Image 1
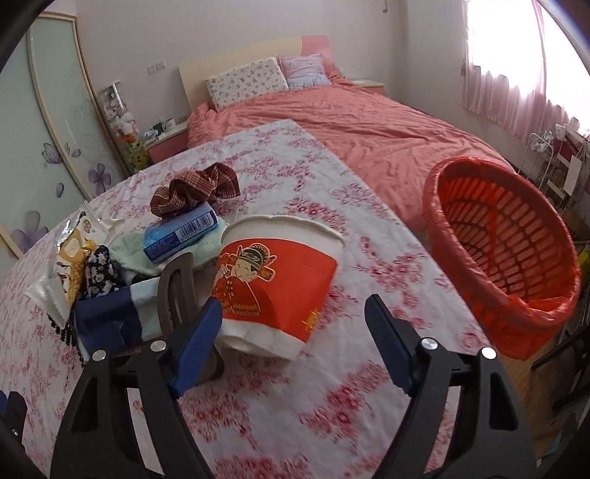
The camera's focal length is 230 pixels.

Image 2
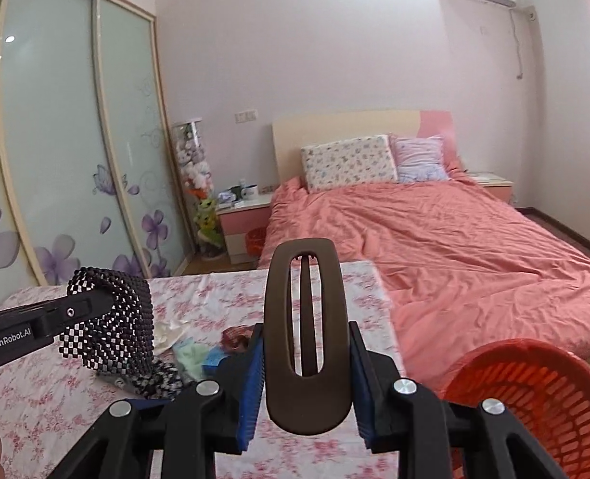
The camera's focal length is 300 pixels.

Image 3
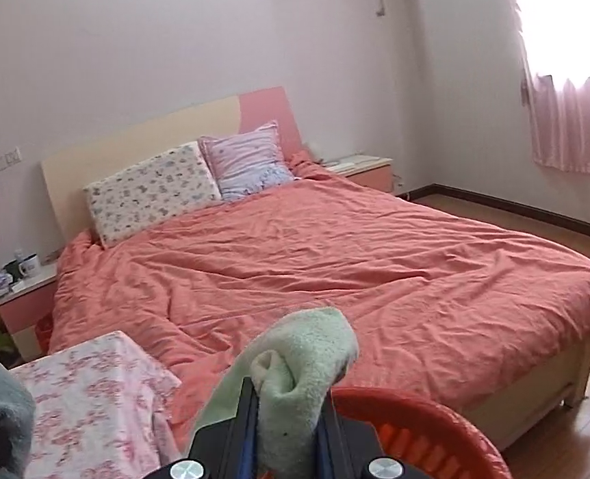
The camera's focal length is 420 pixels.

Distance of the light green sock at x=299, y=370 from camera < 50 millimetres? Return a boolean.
false
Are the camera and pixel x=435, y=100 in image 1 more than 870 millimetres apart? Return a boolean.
true
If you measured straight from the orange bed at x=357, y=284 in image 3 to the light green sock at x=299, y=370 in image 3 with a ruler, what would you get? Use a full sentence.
distance from the orange bed at x=357, y=284 in image 3 to the light green sock at x=299, y=370 in image 3 is roughly 1033 millimetres
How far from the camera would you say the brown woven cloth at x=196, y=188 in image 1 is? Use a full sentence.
Seen from the camera, the brown woven cloth at x=196, y=188 in image 1 lies at a depth of 182 millimetres.
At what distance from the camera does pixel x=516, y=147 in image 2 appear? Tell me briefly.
The camera depth at pixel x=516, y=147 in image 2 is 2222 millimetres.
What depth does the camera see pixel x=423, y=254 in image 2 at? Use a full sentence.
In camera coordinates, pixel x=423, y=254 in image 2 has a depth of 1108 millimetres.
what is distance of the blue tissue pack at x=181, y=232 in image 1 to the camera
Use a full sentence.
In camera coordinates, the blue tissue pack at x=181, y=232 in image 1 has a depth of 178 millimetres.
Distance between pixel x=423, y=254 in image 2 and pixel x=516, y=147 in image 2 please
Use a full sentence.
The Euclidean distance from pixel x=423, y=254 in image 2 to pixel x=516, y=147 in image 2 measures 2225 millimetres.
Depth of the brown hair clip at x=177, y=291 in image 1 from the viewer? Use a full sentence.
The brown hair clip at x=177, y=291 in image 1 sits 137 millimetres from the camera.
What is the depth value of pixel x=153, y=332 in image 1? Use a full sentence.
The image puts pixel x=153, y=332 in image 1 at a depth of 138 millimetres.
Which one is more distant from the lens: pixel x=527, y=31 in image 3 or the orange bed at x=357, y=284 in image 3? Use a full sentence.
Between pixel x=527, y=31 in image 3 and the orange bed at x=357, y=284 in image 3, the greater distance from the camera belongs to pixel x=527, y=31 in image 3.
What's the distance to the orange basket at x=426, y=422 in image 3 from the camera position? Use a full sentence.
The orange basket at x=426, y=422 in image 3 is at a depth of 325 millimetres.
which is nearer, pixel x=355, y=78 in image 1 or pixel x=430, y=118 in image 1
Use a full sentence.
The nearer to the camera, of pixel x=355, y=78 in image 1 and pixel x=430, y=118 in image 1, is pixel x=430, y=118 in image 1.
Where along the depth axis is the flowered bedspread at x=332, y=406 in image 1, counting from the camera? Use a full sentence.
The flowered bedspread at x=332, y=406 in image 1 has a depth from the camera of 104 millimetres.
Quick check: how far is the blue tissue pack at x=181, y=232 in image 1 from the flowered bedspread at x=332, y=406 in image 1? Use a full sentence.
In the real scene, the blue tissue pack at x=181, y=232 in image 1 and the flowered bedspread at x=332, y=406 in image 1 are separated by 173 millimetres, point to point.
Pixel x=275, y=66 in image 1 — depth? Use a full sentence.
Pixel x=275, y=66 in image 1 lies at roughly 1590 millimetres from the camera.
